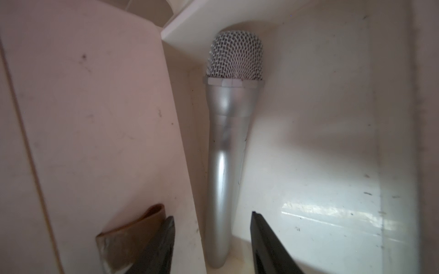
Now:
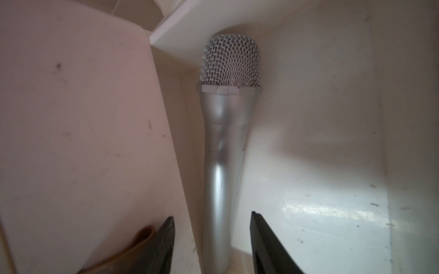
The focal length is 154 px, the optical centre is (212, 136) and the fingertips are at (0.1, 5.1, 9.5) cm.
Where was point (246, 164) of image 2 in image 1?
[248, 155]
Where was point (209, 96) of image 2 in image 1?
[215, 88]
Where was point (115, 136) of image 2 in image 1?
[132, 122]
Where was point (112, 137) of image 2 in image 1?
[129, 123]
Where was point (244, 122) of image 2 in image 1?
[247, 114]
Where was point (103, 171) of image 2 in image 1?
[121, 151]
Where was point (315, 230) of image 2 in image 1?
[311, 218]
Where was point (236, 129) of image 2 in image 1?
[239, 120]
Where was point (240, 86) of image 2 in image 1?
[243, 79]
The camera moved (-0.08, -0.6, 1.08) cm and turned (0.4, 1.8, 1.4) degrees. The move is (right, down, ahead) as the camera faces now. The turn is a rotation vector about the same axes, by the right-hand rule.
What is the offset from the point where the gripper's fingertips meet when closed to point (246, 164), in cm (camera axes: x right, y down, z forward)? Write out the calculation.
Same point in image 1: (248, 155)
Lens distortion: small
Corrected for the turn = (248, 155) rotated by (-0.4, -1.8, -1.4) degrees = (243, 155)
Disparity in y = 155 - 164 = -9 px, too small to triangulate
Depth by eye ~ 16.4 cm
Right of the camera ~ 3.6 cm
Down from the camera ~ 2.7 cm
From the fingertips = (right, down, depth) - fingertips = (3.6, 2.7, 16.4) - (0.1, 5.1, 9.5) = (3.5, -2.4, 6.9) cm
Between the fingers? no
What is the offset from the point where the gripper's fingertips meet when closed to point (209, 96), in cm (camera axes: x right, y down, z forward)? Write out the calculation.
Same point in image 1: (215, 88)
Lens distortion: small
Corrected for the turn = (215, 88) rotated by (-0.4, -1.8, -1.4) degrees = (209, 89)
Disparity in y = 89 - 96 = -7 px, too small to triangulate
Depth by eye ~ 11.7 cm
Right of the camera = (x - centre x) * depth / focal length = (209 - 212) * 11.7 / 154 = -0.2 cm
Down from the camera = (y - centre y) * depth / focal length = (96 - 136) * 11.7 / 154 = -3.0 cm
From the fingertips = (right, down, depth) - fingertips = (-0.2, -3.0, 11.7) - (0.1, 5.1, 9.5) = (-0.3, -8.1, 2.2) cm
Between the fingers? no
